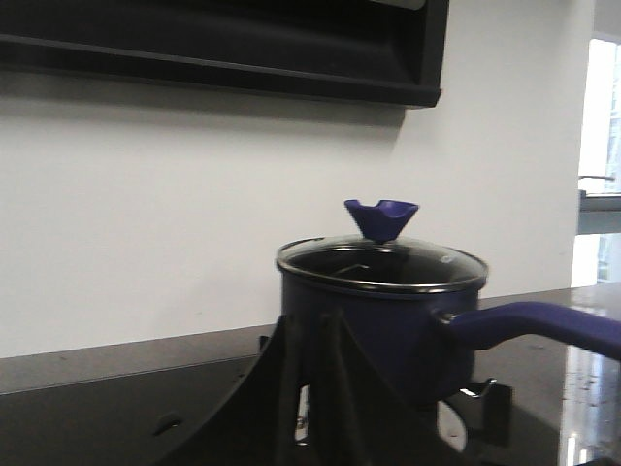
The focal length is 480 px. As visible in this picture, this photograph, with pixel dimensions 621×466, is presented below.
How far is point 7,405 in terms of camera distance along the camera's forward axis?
0.429m

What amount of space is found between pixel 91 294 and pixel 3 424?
0.172 meters

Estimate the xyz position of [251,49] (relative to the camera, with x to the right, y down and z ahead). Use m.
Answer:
(-0.068, -0.188, 0.549)

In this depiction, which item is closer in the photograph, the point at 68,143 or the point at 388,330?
the point at 388,330

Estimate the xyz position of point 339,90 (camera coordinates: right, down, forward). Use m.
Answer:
(0.034, -0.149, 0.579)

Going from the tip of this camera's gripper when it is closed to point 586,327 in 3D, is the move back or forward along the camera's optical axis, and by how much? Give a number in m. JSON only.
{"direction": "forward", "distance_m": 0.124}

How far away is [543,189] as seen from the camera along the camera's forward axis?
82.5 cm

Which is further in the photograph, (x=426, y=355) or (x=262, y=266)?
(x=262, y=266)

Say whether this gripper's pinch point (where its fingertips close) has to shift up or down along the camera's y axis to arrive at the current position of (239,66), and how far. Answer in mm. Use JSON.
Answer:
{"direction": "up", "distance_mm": 192}

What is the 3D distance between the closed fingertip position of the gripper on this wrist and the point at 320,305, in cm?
21.9

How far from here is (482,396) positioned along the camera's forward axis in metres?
0.366

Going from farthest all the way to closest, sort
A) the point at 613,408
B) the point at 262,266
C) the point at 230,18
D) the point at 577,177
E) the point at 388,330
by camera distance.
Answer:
the point at 577,177
the point at 262,266
the point at 230,18
the point at 613,408
the point at 388,330

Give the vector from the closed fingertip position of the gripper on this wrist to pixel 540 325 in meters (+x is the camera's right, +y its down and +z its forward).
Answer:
(0.124, 0.027, 0.143)

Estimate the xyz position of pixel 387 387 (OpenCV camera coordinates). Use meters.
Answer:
(0.013, 0.030, 0.083)

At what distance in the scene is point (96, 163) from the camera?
538 mm

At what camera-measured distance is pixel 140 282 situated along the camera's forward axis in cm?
57.4

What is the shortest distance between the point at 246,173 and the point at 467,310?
0.359 meters

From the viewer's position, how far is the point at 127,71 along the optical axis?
1.556 ft

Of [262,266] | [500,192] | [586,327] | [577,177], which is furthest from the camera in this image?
[577,177]

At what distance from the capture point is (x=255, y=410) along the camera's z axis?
0.237ft

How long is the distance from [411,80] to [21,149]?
18.25 inches

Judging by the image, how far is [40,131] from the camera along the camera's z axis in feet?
1.679

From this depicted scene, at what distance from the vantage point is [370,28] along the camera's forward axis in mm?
625

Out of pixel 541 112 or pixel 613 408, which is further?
pixel 541 112

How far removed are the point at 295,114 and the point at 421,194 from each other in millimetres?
234

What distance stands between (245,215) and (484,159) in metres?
0.401

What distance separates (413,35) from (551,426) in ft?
1.521
